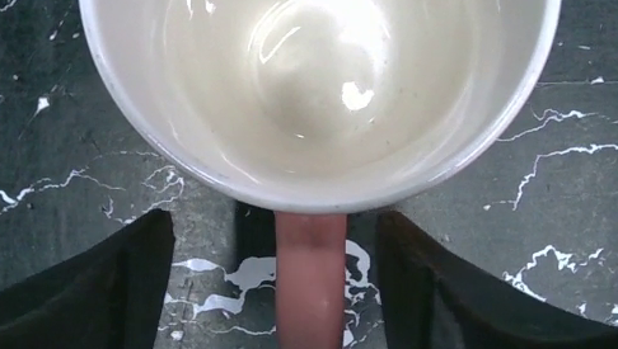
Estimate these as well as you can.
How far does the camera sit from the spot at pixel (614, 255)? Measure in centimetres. Close to 19.5 centimetres.
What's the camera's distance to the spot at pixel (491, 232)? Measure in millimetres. 196 millimetres.
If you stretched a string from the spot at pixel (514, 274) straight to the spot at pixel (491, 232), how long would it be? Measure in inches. Somewhere around 0.7 inches.
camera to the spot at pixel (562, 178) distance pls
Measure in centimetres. Estimated at 19.5 centimetres.
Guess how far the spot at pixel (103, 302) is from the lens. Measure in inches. The camera is 4.0 inches from the spot at pixel (103, 302).
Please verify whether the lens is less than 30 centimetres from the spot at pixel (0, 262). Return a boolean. true
